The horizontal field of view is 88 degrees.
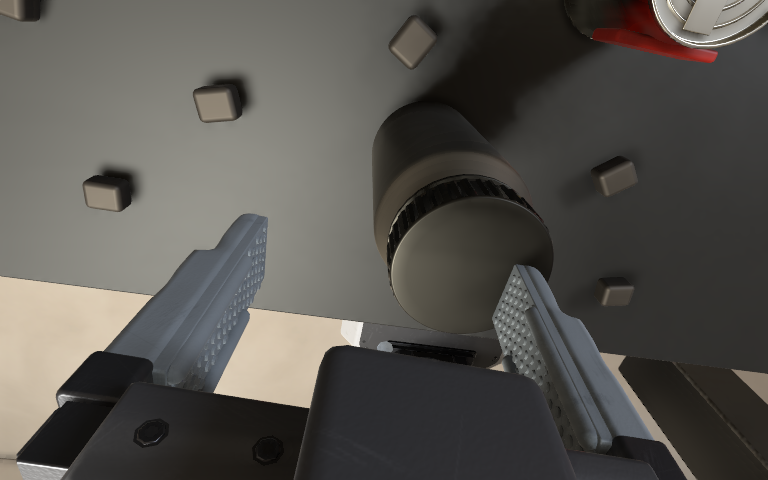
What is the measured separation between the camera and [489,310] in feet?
0.542

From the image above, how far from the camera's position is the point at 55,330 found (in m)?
1.328

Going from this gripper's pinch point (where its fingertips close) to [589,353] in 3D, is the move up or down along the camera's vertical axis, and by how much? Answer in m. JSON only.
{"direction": "down", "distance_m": 0.021}

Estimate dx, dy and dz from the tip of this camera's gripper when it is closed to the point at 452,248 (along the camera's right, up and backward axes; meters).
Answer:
(0.025, 0.009, 0.008)

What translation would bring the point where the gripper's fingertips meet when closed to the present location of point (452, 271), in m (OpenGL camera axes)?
(0.025, 0.000, 0.003)

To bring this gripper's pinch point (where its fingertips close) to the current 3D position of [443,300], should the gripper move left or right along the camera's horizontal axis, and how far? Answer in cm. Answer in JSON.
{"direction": "right", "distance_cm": 2.3}

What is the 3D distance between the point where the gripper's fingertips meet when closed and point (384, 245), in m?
0.028

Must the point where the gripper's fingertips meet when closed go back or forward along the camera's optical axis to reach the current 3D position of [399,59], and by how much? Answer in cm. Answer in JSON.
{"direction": "forward", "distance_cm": 9.4}

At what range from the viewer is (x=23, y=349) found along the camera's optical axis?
4.470 ft

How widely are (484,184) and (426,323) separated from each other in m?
0.062

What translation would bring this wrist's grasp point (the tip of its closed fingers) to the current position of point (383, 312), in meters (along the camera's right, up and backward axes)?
(-0.002, -0.055, -0.211)

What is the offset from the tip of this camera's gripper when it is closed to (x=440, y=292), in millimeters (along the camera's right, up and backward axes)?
(21, -9, -2)

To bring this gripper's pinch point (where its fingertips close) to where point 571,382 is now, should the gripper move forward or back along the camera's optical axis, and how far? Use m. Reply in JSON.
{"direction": "back", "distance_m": 0.054}

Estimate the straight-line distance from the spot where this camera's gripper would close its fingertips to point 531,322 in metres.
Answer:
0.057

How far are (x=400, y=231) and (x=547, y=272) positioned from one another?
0.199 ft

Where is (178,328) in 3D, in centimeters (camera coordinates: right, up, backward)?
(-4.8, -2.1, -9.3)

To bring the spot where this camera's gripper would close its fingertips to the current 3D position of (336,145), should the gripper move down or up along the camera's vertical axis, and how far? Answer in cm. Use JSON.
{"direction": "up", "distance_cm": 8.1}

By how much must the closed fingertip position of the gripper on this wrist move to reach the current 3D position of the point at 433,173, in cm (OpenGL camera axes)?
(2.0, 4.0, -0.9)

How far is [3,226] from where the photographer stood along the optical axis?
31.5 centimetres

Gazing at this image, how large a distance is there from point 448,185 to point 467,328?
6.2 centimetres
